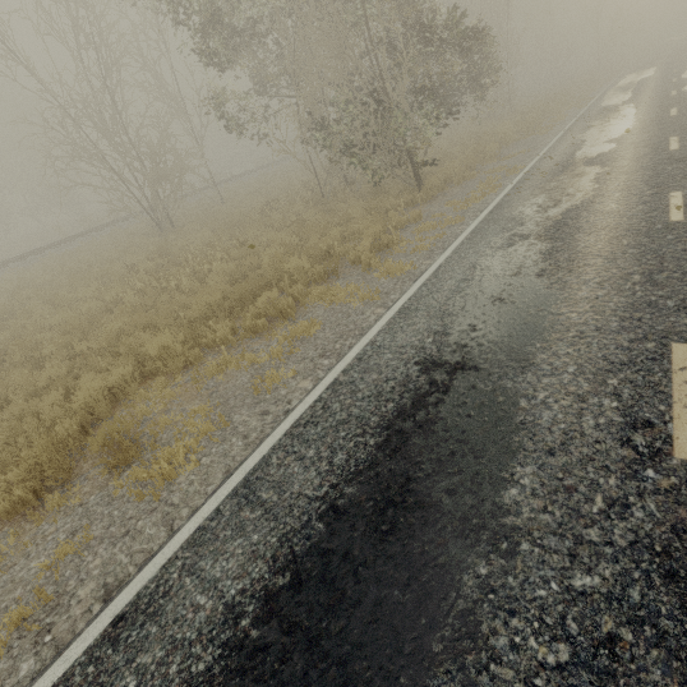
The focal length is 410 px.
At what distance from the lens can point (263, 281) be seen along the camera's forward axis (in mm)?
9289

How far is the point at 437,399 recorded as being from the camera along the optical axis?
4.21 meters

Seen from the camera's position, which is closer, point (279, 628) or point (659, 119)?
point (279, 628)

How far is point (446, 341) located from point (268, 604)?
3347 mm

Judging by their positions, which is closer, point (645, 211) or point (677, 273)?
point (677, 273)

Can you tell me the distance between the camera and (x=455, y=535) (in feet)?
9.52

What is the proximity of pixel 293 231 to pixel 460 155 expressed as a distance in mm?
9497

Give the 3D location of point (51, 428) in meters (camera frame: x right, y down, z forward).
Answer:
(-4.53, 1.30, 6.75)

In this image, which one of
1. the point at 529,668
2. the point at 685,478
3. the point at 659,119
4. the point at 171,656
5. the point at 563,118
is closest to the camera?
the point at 529,668

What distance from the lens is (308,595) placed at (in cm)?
292

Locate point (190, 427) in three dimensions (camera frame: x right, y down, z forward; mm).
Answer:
(-1935, 1056, 5432)

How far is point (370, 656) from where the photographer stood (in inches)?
97.1

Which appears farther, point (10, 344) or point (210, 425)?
point (10, 344)

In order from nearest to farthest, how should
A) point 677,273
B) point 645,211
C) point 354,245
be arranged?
point 677,273
point 645,211
point 354,245

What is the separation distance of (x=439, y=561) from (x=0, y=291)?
23663mm

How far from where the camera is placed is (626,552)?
2.45m

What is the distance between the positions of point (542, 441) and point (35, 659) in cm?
433

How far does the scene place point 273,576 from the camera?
3.14 metres

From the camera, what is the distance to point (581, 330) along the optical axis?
440 centimetres

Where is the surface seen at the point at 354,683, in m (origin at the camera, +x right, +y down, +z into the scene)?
(0.07, 1.90, 2.39)

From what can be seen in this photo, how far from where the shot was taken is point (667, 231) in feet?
18.8
